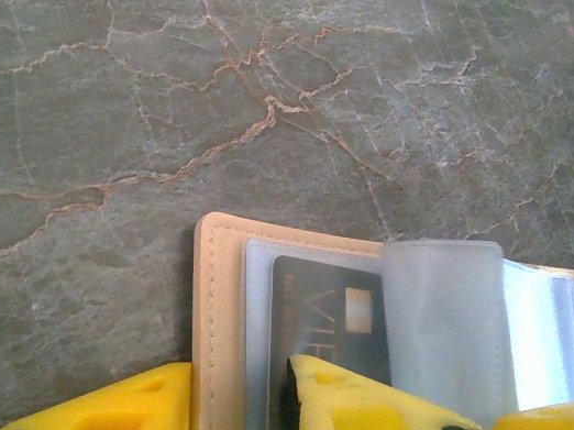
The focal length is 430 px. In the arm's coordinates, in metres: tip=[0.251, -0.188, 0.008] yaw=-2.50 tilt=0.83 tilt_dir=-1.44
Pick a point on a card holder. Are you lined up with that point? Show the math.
Card holder: pixel (219, 319)
Where the gripper would land if lowered vertically: (246, 381)
Error right in the image ≈ -0.006 m
Error up in the image ≈ 0.013 m
Image right, in the arm's axes = (cos(yaw), sin(yaw)) = (cos(-2.50), sin(-2.50)) = (-0.801, -0.598)
Image up, in the arm's axes = (-sin(yaw), cos(yaw)) = (0.598, -0.801)
Move = error right × image right + error up × image up = -0.006 × (-0.801, -0.598) + 0.013 × (0.598, -0.801) = (0.013, -0.007) m
New position = tip + move = (0.251, -0.188) + (0.013, -0.007) = (0.264, -0.195) m
Distance to move = √(0.013² + (-0.007)²) = 0.015 m
Lined up (within 0.02 m)? 0.015 < 0.02, so yes
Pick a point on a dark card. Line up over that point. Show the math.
Dark card: pixel (329, 319)
Where the gripper would land if lowered vertically: (246, 381)
Error right in the image ≈ 0.021 m
Error up in the image ≈ 0.013 m
Image right, in the arm's axes = (cos(yaw), sin(yaw)) = (cos(-2.50), sin(-2.50)) = (-0.801, -0.598)
Image up, in the arm's axes = (-sin(yaw), cos(yaw)) = (0.598, -0.801)
Move = error right × image right + error up × image up = 0.021 × (-0.801, -0.598) + 0.013 × (0.598, -0.801) = (-0.009, -0.023) m
New position = tip + move = (0.251, -0.188) + (-0.009, -0.023) = (0.242, -0.211) m
Distance to move = √((-0.009)² + (-0.023)²) = 0.025 m
Lined up before the move (within 0.02 m)? 0.025 ≥ 0.02, so no
